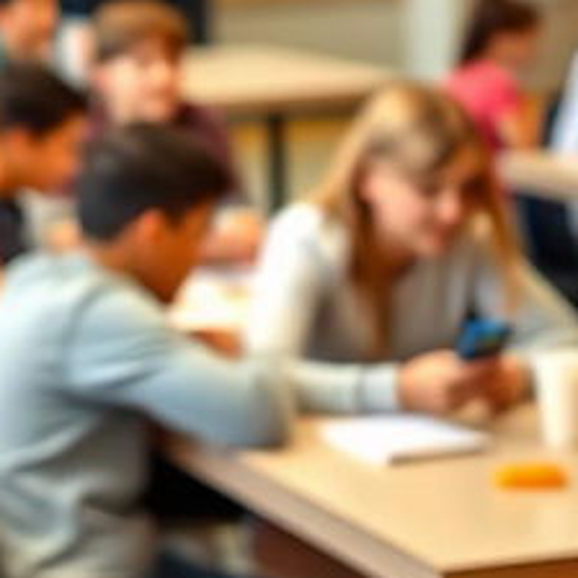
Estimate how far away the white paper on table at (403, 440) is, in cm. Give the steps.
Opposite edges: (323, 441), (486, 436)
Actual span ≈ 18.4 cm
Apparent span = √((486 − 323)² + (441 − 436)²) = 163 px
Focal length ≈ 2590 px
Distance = focal length × actual span / apparent span = 2590 × 18.4 / 163 = 292.4 cm
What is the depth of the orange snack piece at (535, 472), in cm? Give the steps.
Opposite edges: (493, 474), (568, 474)
Actual span ≈ 7.8 cm
Apparent span = 568 − 493 = 75 px
Distance = focal length × actual span / apparent span = 2590 × 7.8 / 75 = 269.4 cm
